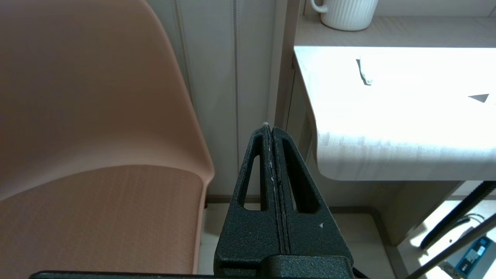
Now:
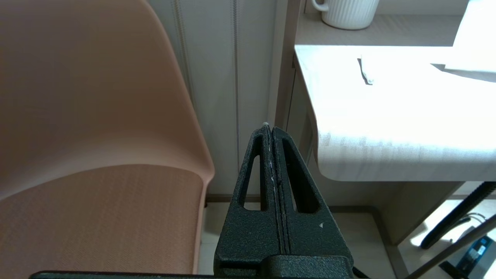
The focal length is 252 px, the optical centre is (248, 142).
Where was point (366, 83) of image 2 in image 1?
[365, 83]
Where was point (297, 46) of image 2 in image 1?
[296, 47]
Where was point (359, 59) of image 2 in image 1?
[357, 59]
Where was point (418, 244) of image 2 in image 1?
[418, 244]
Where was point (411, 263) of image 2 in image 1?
[411, 264]
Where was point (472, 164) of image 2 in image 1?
[470, 164]
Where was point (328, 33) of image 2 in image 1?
[327, 34]
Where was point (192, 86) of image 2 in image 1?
[191, 87]
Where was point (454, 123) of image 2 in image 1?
[452, 123]
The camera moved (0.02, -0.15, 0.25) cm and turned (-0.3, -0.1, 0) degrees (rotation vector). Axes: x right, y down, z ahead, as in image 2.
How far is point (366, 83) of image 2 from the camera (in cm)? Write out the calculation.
Match in image 1: (365, 83)
Lens distortion: small
With the camera's turn undone = (365, 83) rotated by (0.3, 0.1, 0) degrees = (366, 82)
Shift in y = 82 - 83 = -1 px, too small to triangulate
Estimated depth ≈ 31.2 cm
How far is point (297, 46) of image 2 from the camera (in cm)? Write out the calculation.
Match in image 1: (296, 47)
Lens distortion: small
With the camera's turn undone = (296, 47) rotated by (0.3, 0.1, 0) degrees = (297, 45)
Shift in y = 45 - 46 = -1 px, too small to triangulate
Estimated depth ≈ 38.1 cm
